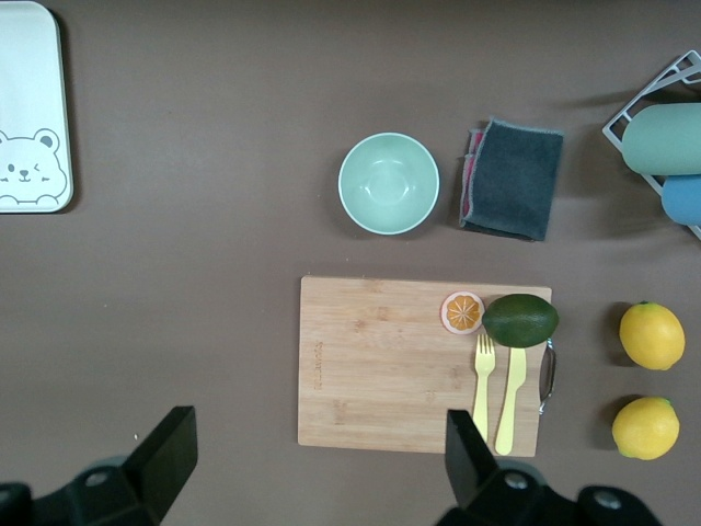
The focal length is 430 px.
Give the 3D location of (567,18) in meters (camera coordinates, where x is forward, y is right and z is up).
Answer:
(0.529, 0.270, 0.311)

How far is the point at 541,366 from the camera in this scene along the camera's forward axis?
1.869ft

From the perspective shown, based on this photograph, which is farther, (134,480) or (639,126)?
(639,126)

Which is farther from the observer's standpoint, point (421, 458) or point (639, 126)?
point (421, 458)

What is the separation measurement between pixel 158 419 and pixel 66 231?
0.295 m

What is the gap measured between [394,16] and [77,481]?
58.2 cm

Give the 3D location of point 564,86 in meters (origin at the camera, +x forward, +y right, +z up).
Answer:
(0.538, 0.270, 0.229)

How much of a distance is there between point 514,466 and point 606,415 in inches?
5.71

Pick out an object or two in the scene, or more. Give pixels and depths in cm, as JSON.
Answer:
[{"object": "dark grey folded cloth", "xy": [510, 179], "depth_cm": 53.5}, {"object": "mint-green bowl", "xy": [388, 183], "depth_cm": 54.8}, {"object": "avocado", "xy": [520, 319], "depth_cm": 49.8}, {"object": "wooden cutting board", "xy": [422, 364], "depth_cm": 57.1}]

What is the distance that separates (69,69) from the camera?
1.837 feet

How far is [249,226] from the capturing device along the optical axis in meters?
0.574

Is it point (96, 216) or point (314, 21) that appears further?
point (96, 216)

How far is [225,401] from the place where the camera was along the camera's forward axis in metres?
0.602

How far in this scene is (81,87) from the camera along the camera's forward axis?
56.2 centimetres

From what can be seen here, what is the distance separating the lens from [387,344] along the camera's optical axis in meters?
0.569

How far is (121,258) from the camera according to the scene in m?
0.586

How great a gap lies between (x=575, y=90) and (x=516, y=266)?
0.237 m

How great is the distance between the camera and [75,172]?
57.5 cm
